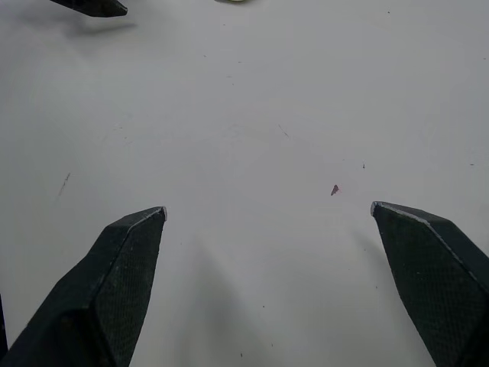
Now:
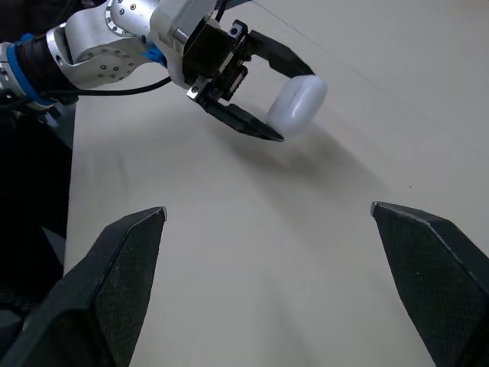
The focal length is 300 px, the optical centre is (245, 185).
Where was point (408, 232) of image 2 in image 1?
on the gripper
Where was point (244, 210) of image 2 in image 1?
[223, 53]
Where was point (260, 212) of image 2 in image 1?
[243, 51]
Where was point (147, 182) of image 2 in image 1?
[88, 44]
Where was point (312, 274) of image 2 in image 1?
[321, 89]
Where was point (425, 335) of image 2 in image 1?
on the gripper
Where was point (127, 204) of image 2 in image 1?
[64, 67]
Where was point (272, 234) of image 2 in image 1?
[263, 67]
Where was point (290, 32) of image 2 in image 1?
out of view
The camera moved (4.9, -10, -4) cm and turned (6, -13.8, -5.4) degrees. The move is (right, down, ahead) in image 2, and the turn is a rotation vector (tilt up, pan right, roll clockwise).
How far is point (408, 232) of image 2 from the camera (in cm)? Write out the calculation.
Match in image 1: it moves with the camera, so can't triangulate
Estimated depth ≈ 8.1 cm
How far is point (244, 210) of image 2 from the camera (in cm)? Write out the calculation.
Match in image 1: (223, 53)
Lens distortion: small
Corrected for the turn = (223, 53) rotated by (-6, 13.8, 5.4) degrees = (306, 89)
Shift in y = 89 − 210 = -121 px
Pixels from centre = 89 − 185 = -96 px
Depth = (focal length × move down − pixels from centre × move ahead) / shift = (300 × (-10) − (-96) × (-4)) / (-121) = (-3000 − 384) / (-121) = -3384 / (-121) = 28.0 cm
